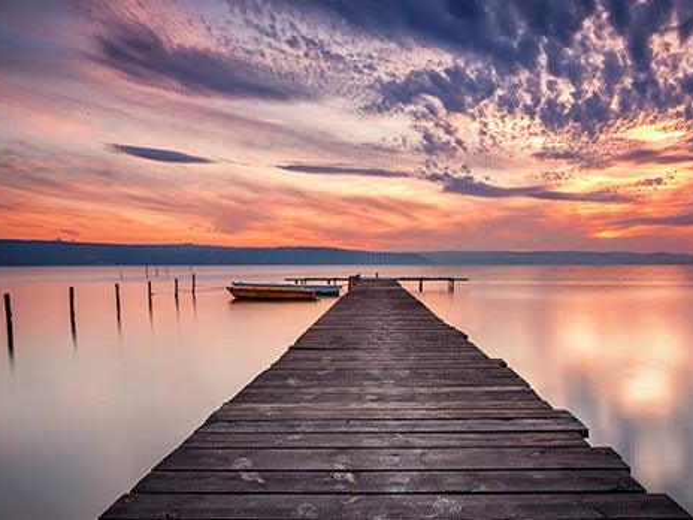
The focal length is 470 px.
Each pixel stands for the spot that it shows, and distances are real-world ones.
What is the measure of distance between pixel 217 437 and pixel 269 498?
1.24 metres

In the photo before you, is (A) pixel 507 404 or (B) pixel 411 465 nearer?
(B) pixel 411 465

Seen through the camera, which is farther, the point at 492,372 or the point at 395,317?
the point at 395,317

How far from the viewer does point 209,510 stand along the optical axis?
2.86 metres

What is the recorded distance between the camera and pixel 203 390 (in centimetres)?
1334

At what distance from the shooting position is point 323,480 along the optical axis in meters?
3.17

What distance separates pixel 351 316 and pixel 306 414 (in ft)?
29.7

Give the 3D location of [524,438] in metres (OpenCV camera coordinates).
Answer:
(1.47, 1.47, 3.69)

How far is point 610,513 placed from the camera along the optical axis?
2.55m

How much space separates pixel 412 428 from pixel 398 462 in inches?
29.5

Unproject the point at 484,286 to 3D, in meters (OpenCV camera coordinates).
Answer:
(19.14, 3.68, 62.69)

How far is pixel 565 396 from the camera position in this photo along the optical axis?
37.7 ft

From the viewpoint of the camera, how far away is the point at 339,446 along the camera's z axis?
3744 mm

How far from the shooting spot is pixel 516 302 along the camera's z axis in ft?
122

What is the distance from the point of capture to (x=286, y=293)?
116ft

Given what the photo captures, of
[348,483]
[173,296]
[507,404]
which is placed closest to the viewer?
[348,483]

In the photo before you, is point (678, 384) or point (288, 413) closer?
point (288, 413)

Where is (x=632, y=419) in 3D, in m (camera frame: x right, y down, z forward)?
(6.30, 3.52, 9.67)

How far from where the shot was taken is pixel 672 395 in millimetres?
11255

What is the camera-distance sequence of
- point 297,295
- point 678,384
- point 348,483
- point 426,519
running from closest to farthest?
1. point 426,519
2. point 348,483
3. point 678,384
4. point 297,295

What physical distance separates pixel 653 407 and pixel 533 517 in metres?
10.2

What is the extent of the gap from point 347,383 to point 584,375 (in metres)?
10.6

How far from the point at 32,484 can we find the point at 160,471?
20.7 ft
